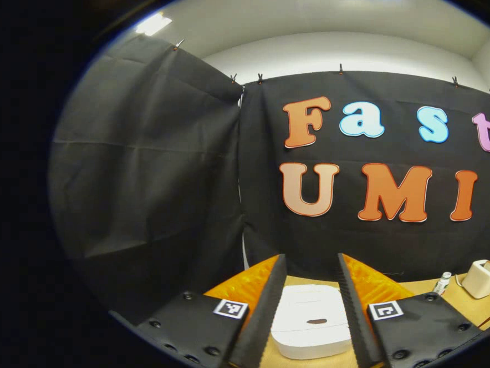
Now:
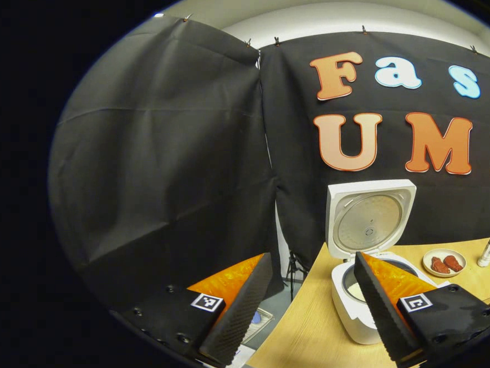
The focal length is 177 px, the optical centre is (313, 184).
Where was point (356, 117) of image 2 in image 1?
[316, 167]
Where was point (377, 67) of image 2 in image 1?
[343, 115]
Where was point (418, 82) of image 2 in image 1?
[381, 130]
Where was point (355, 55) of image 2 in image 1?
[325, 100]
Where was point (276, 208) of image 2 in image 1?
[243, 241]
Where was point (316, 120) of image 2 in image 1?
[282, 166]
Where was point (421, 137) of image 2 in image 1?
[375, 188]
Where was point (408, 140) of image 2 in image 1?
[363, 191]
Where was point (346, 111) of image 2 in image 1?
[308, 160]
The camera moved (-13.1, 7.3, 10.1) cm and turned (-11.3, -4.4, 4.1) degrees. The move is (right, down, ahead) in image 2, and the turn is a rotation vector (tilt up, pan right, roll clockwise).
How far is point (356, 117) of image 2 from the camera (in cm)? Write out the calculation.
In image 1: (316, 167)
Lens distortion: too large to triangulate
Estimated depth ≈ 76.1 cm
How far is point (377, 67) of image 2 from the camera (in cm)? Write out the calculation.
In image 1: (343, 115)
Lens distortion: too large to triangulate
Estimated depth ≈ 65.8 cm
